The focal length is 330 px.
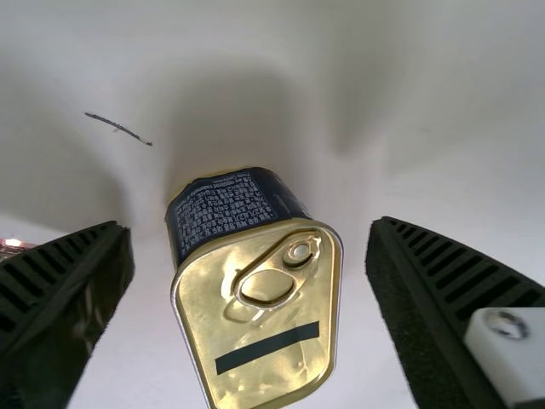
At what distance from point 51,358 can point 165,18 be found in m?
0.094

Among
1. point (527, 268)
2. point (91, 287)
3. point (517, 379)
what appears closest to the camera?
point (517, 379)

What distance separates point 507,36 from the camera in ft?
0.454

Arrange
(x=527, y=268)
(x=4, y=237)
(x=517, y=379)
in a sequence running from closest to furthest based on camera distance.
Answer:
(x=517, y=379)
(x=4, y=237)
(x=527, y=268)

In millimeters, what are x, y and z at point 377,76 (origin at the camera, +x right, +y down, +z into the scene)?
(41, -48, 129)

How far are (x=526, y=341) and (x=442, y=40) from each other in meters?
0.115

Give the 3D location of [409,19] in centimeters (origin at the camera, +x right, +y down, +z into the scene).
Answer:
(5.0, -6.6, 12.1)

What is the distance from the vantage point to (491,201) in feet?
0.643

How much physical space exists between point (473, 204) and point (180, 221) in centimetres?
16.8

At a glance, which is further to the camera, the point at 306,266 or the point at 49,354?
the point at 306,266

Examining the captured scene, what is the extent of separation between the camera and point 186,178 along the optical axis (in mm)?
126

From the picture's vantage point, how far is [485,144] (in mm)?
169

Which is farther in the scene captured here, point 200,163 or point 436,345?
point 200,163

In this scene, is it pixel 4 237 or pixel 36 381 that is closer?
pixel 36 381

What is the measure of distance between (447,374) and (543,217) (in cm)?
22.0

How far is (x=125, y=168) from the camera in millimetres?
117

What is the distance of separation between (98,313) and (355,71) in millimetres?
119

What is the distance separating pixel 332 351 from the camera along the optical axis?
0.412 ft

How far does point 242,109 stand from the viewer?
0.392ft

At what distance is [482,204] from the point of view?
194mm

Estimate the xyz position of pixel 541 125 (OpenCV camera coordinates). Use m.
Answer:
(0.143, -0.039, 0.175)

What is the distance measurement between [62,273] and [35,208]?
42 millimetres

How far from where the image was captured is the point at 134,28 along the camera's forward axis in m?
0.097
